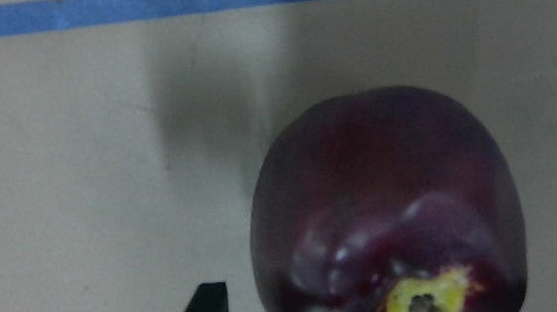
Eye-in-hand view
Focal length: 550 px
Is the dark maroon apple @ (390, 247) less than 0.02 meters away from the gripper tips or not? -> no
